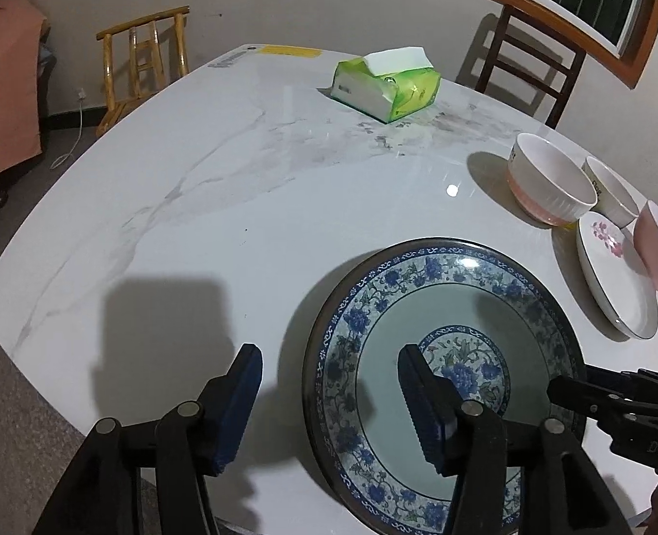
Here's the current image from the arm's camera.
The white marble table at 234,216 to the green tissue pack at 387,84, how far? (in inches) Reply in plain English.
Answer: It's about 9.3 inches.
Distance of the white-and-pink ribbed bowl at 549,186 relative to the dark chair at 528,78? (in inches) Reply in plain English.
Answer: Roughly 35.6 inches in a straight line.
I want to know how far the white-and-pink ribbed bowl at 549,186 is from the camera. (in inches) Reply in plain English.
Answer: The camera is 8.5 inches from the white-and-pink ribbed bowl at 549,186.
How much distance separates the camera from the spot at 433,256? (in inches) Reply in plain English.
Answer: About 7.6 inches from the camera.
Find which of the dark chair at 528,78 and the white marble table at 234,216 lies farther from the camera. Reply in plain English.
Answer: The dark chair is further.
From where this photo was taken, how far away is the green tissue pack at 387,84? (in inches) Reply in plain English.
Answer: Its depth is about 11.7 inches.
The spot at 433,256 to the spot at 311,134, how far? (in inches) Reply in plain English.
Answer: 7.8 inches
